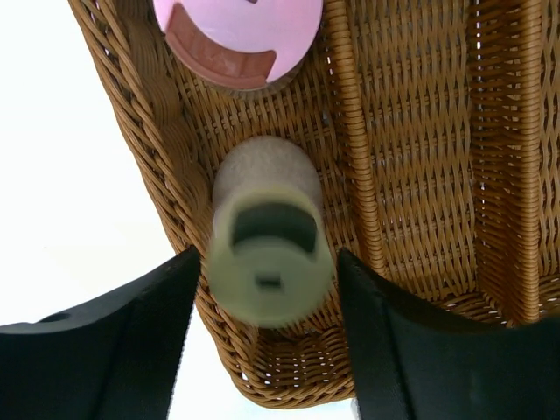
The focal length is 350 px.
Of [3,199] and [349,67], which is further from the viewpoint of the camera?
[3,199]

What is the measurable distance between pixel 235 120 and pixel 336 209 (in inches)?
3.47

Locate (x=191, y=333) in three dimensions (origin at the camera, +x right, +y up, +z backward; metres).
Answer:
(-0.072, -0.098, -0.277)

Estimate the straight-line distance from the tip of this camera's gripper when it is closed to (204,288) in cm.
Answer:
6.1

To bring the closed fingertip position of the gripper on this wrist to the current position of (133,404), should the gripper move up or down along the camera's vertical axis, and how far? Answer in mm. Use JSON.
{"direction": "down", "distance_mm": 32}

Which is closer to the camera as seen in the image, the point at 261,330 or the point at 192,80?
the point at 192,80

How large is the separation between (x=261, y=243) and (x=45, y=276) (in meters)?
0.218

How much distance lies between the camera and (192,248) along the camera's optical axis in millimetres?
149

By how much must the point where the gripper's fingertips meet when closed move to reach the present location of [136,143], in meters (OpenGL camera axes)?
(-0.061, 0.049, -0.011)

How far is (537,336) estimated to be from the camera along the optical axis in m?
0.036

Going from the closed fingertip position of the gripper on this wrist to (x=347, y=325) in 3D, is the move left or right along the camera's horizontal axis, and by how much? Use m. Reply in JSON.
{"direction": "right", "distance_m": 0.030}

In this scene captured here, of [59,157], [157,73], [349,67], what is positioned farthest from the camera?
[59,157]

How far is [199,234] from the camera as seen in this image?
0.602 ft

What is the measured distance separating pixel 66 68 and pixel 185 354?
22.6cm

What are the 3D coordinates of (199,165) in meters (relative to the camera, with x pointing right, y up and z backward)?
(-0.050, 0.029, -0.211)

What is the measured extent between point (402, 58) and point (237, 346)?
19.8cm

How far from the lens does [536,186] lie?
0.176 metres

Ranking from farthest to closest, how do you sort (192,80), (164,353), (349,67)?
(192,80) > (349,67) > (164,353)

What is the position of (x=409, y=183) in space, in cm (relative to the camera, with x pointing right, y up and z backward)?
(8.7, 2.0, -22.8)

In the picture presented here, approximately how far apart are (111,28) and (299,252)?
125 millimetres

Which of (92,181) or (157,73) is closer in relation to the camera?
(157,73)

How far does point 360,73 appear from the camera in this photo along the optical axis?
8.01 inches

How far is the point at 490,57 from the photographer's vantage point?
18.4 centimetres

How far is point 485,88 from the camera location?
0.196 metres

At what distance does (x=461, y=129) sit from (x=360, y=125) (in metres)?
0.098

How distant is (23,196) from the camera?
0.230m

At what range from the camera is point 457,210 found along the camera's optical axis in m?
0.239
